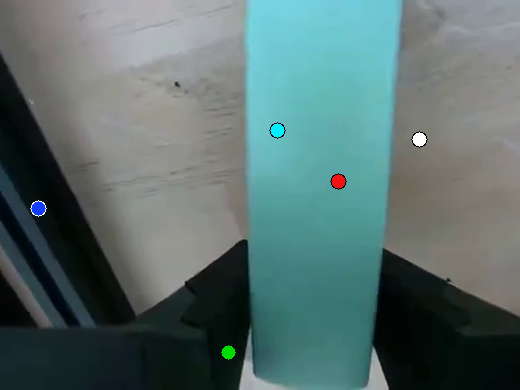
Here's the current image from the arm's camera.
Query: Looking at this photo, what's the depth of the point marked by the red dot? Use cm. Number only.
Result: 8.1
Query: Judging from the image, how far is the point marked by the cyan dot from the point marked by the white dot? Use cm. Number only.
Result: 5.7
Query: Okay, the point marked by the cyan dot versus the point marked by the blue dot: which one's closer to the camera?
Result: point marked by the cyan dot
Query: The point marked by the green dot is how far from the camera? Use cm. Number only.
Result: 7.1
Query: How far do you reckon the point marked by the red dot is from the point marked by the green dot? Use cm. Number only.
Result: 4.4
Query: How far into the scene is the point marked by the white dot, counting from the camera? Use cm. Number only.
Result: 11.1
